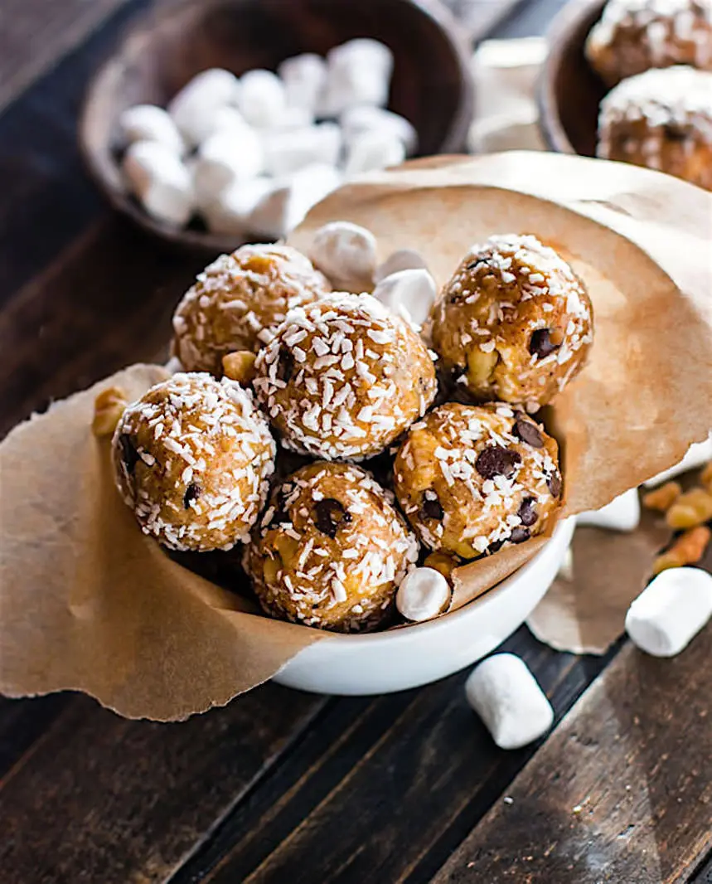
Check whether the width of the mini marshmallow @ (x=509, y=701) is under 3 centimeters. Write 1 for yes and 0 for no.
1
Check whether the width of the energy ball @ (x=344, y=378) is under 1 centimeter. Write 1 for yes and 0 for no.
0
